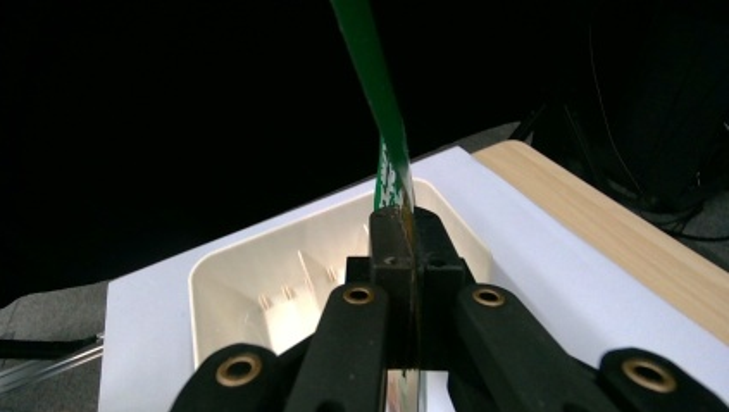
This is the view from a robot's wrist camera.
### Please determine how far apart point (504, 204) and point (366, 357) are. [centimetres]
44.0 centimetres

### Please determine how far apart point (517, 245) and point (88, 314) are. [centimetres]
142.5 centimetres

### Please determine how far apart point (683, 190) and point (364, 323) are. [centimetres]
150.3 centimetres

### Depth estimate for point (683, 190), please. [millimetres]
1177 millimetres

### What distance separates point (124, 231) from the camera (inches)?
40.5 inches

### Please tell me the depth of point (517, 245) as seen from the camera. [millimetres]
410 millimetres

